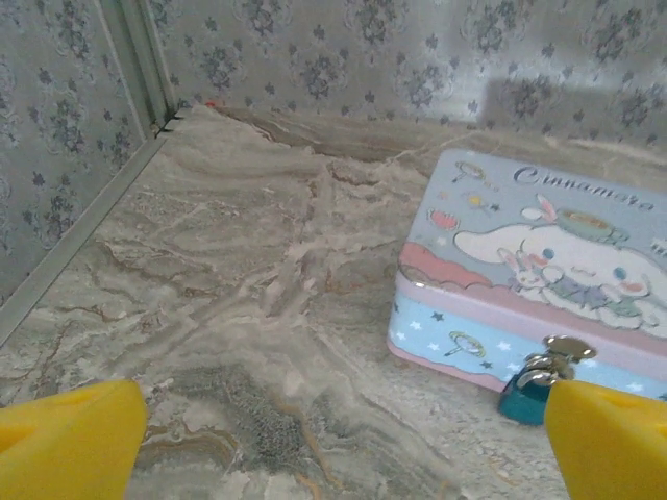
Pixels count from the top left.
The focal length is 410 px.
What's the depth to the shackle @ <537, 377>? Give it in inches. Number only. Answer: 8.0
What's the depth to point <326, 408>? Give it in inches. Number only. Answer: 9.0
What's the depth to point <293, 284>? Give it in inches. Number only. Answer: 11.4
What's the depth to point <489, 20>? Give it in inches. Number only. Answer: 15.5
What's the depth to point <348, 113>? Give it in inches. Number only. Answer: 18.8
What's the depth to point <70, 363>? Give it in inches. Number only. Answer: 9.5
